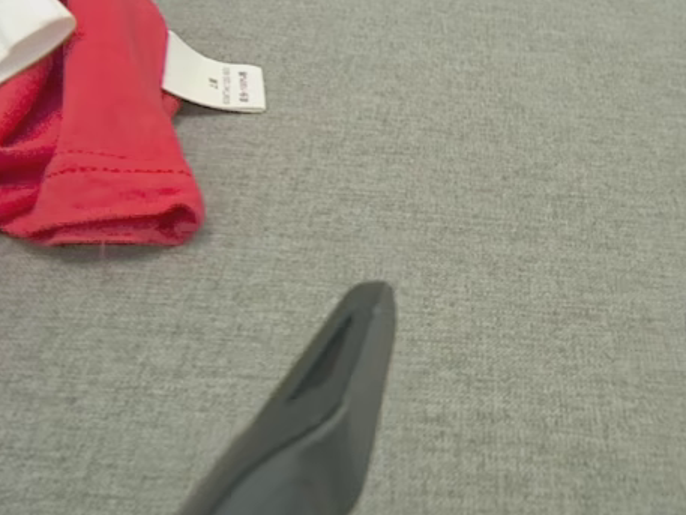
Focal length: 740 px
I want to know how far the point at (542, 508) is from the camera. 14.4 centimeters
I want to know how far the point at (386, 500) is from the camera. 14.8 centimeters
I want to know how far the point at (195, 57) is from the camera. 25.1 centimeters
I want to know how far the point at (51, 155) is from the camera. 20.3 centimeters
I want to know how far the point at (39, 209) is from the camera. 19.4 centimeters
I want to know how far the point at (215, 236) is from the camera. 20.3 centimeters
